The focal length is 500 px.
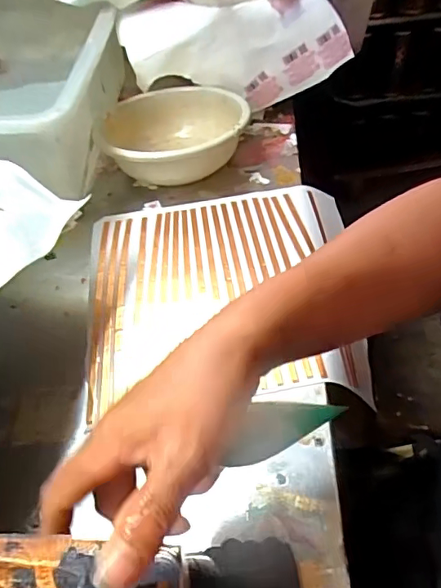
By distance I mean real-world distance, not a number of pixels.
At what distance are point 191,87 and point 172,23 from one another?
0.274 ft

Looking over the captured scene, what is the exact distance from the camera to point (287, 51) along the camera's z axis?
647 mm

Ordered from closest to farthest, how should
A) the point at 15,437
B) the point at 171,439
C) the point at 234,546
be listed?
the point at 171,439 < the point at 234,546 < the point at 15,437

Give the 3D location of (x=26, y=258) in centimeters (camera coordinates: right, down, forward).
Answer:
(-15.1, -2.7, 38.7)

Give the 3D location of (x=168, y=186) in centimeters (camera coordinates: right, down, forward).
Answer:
(-6.5, -13.5, 62.1)

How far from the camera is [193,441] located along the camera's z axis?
0.713ft

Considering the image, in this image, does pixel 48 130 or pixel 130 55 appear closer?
pixel 48 130

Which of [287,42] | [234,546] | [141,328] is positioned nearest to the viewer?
[234,546]

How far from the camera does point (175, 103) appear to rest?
69.4 centimetres

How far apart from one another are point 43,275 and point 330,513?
352mm

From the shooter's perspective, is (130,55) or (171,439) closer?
(171,439)

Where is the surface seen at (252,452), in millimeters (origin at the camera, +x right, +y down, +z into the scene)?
(15, 75, 236)

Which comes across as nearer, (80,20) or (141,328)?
(80,20)

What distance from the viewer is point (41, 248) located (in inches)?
15.82

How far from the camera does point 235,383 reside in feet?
0.767

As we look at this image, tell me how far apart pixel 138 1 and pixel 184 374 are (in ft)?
2.084

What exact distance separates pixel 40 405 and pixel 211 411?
251mm

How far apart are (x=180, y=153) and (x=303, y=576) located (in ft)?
1.396

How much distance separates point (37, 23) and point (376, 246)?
0.713m

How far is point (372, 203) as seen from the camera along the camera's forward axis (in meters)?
1.558

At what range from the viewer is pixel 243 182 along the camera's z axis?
614 mm

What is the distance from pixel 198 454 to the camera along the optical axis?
214 millimetres

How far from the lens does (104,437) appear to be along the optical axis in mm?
237
